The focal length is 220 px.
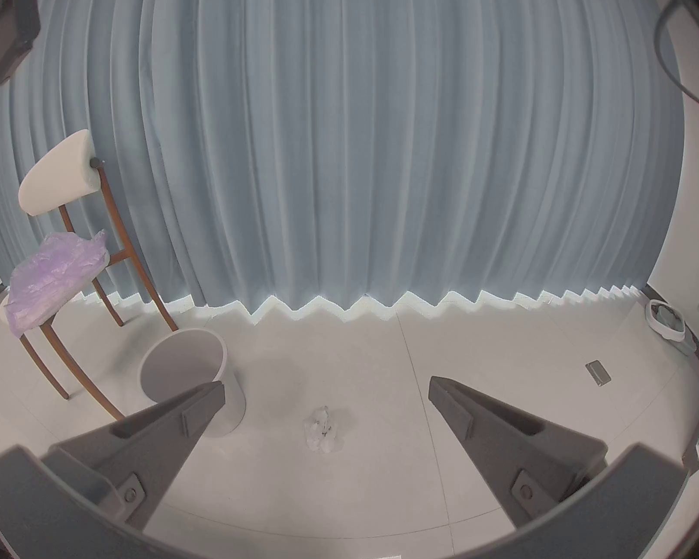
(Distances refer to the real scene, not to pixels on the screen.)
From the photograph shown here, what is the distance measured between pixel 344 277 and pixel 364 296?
171 millimetres

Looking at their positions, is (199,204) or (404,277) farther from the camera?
(404,277)

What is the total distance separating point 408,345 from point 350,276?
31.4 cm

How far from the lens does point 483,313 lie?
0.846 m

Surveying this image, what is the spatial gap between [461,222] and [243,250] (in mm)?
731

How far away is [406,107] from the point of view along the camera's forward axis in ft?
1.629

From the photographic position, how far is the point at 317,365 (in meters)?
0.680

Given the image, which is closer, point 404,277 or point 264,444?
point 264,444

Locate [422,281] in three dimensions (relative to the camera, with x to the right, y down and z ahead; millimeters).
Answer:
(289, 8, 870)

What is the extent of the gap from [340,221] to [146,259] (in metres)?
0.824

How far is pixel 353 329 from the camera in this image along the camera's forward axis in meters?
0.801

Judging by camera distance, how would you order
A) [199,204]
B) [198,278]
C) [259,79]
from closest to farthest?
[259,79] → [199,204] → [198,278]

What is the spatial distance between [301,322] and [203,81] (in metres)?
0.844

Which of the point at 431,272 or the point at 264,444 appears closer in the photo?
the point at 264,444

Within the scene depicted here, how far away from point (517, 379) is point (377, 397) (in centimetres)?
46.7

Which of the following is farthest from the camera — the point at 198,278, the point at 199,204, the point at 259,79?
the point at 198,278

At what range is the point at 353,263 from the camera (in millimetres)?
780

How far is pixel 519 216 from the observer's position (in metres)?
0.682

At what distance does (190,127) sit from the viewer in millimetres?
504

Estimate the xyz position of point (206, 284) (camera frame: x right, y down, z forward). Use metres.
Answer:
(-0.578, 0.021, 0.803)

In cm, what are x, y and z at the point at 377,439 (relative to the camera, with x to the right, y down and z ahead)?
(7.6, 40.3, 49.7)

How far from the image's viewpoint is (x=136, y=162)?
0.509 m

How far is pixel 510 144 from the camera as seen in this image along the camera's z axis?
552mm
